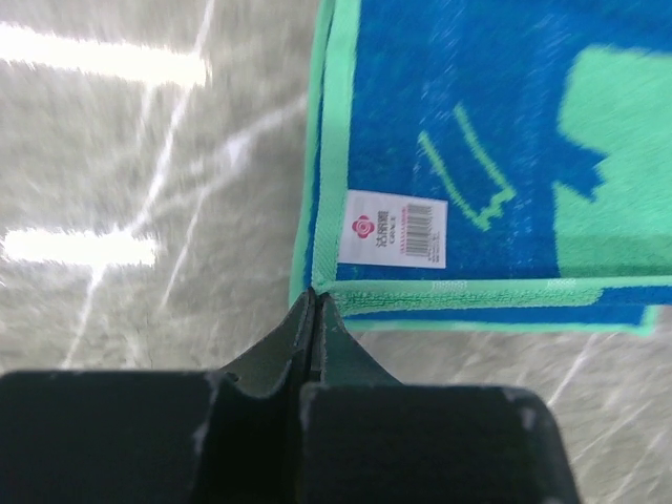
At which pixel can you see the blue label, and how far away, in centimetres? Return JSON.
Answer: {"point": null, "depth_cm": null}
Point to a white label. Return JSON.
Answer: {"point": [397, 228]}
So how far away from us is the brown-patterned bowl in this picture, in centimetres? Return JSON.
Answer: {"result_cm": null}
